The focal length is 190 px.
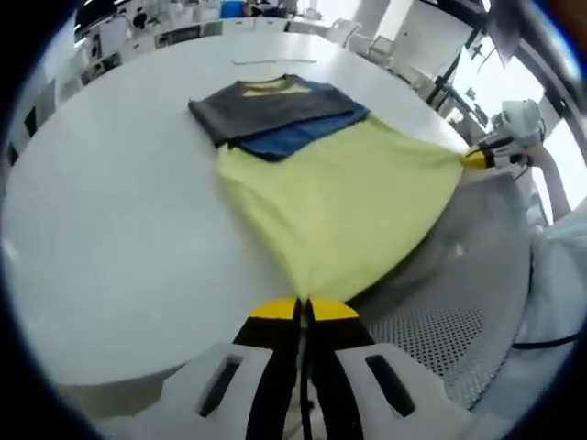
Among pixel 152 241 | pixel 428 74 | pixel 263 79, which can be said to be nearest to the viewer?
pixel 152 241

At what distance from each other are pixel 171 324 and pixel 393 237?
0.250 m

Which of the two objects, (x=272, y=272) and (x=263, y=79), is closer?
(x=272, y=272)

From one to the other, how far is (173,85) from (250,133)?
1.012 ft

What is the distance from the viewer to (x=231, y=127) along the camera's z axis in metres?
0.259

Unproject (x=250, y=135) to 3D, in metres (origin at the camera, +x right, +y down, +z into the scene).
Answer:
(-0.073, -0.117, 0.260)

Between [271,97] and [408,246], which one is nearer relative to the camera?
[408,246]

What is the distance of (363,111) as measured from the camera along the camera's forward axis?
0.355 m

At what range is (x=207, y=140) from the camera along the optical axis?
9.74 inches

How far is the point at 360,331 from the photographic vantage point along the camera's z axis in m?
0.072

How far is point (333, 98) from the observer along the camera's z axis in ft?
1.195

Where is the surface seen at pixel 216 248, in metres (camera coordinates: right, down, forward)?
(-0.086, 0.034, 0.184)

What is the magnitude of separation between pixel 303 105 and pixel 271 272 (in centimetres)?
30.2

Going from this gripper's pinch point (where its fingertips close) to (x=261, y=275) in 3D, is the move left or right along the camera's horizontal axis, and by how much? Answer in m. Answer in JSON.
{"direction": "left", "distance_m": 0.036}

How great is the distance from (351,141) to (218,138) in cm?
20.8

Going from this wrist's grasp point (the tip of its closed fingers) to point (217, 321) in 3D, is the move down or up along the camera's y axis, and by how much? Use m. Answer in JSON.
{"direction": "down", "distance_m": 0.049}

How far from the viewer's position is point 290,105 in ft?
1.050

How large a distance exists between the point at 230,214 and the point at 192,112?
22.8 cm

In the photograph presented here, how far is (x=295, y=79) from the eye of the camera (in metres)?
0.394

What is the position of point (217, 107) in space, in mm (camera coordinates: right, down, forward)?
(-146, -190, 281)

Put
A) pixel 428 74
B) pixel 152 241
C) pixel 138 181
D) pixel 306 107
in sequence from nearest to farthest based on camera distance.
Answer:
1. pixel 152 241
2. pixel 138 181
3. pixel 306 107
4. pixel 428 74

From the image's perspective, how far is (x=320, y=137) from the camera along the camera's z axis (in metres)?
0.292

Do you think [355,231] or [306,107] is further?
[306,107]

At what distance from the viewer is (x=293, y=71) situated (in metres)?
0.427

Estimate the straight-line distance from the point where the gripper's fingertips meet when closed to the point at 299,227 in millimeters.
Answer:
80

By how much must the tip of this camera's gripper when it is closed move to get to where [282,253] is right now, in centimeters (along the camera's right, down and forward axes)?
(-1.5, -1.4, 6.3)

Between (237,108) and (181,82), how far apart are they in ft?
0.751
